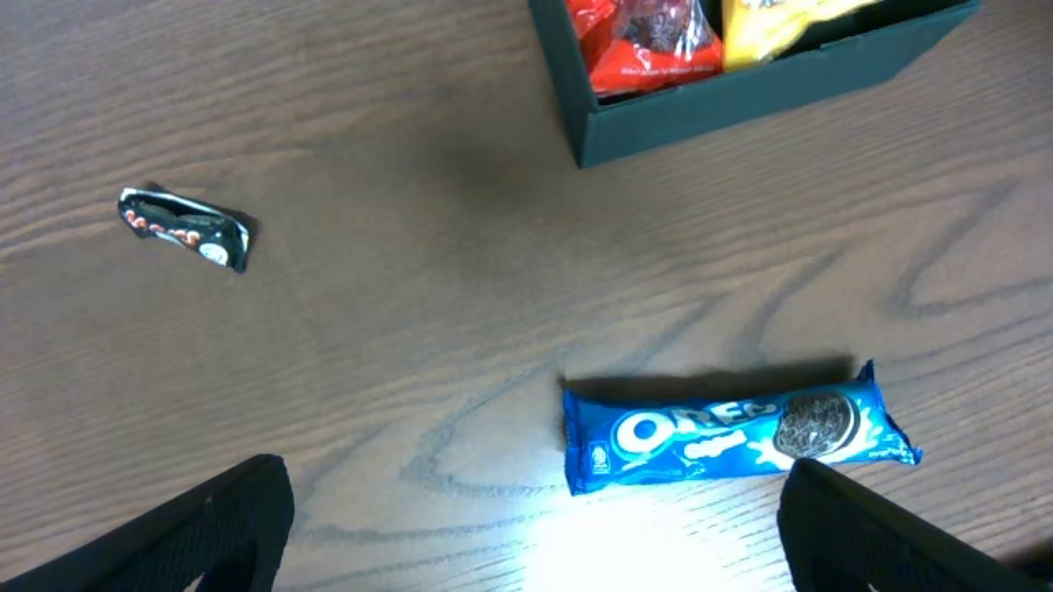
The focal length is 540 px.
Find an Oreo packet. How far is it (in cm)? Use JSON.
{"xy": [637, 444], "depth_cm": 27.9}
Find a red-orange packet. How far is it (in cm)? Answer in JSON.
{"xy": [652, 48], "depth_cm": 28.2}
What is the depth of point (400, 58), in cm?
34.7
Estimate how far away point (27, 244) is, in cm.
34.3
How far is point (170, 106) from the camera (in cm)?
35.0
